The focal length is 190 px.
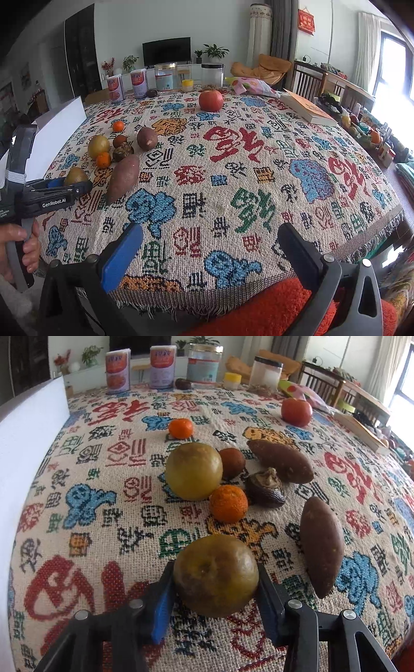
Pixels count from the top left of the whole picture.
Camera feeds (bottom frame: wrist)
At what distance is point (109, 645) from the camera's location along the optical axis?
0.278 ft

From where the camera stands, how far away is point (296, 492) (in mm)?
199

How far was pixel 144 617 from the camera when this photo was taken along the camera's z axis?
0.225 ft

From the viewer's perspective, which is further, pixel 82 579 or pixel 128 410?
pixel 128 410

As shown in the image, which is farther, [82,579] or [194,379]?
[194,379]

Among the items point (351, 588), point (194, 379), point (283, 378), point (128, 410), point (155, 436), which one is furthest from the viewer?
point (283, 378)

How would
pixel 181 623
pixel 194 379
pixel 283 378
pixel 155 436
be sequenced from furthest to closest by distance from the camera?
pixel 283 378 > pixel 194 379 > pixel 155 436 > pixel 181 623

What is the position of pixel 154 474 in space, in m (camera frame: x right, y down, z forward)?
(-0.055, -0.032, 0.194)

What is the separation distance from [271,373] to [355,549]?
0.498 meters

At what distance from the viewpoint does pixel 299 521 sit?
0.563ft

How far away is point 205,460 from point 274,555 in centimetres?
9.5

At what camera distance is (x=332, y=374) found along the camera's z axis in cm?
136.6

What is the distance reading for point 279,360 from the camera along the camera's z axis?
5.713ft

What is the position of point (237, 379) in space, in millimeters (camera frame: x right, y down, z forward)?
(80, -348, 444)

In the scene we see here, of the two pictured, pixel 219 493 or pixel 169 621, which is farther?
pixel 219 493

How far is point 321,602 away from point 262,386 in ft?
1.793

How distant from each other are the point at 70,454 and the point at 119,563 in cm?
19.0

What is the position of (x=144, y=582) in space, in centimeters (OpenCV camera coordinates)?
(-4.4, 5.3, 12.0)

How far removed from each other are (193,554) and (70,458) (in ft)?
0.746

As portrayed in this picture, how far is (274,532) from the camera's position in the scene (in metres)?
0.159

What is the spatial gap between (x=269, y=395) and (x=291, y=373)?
1.986 metres

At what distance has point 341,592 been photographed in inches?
4.86

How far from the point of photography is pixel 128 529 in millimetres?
147
